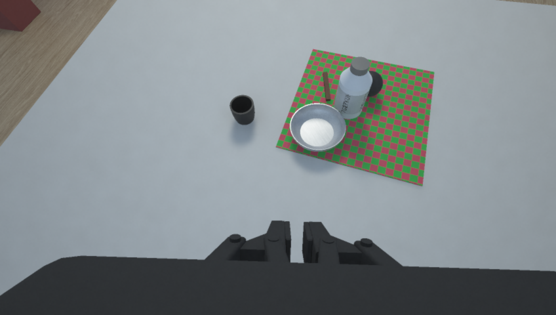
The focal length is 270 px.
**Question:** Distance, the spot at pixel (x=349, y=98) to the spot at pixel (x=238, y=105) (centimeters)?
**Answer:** Approx. 21.6cm.

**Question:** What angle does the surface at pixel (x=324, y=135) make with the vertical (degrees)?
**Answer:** Approx. 90°.

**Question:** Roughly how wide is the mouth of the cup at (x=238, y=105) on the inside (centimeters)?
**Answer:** Approx. 4.0cm.

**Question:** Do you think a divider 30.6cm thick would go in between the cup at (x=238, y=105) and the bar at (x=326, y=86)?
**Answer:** No.

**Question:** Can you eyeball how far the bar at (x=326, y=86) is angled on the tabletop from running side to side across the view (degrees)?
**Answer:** Approx. 89°.

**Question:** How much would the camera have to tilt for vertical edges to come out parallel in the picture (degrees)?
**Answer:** Approx. 63°.

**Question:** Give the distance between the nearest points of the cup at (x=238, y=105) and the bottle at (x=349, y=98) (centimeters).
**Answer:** Approx. 15.8cm.

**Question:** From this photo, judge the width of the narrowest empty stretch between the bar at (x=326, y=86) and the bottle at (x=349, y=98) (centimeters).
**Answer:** Approx. 1.0cm.

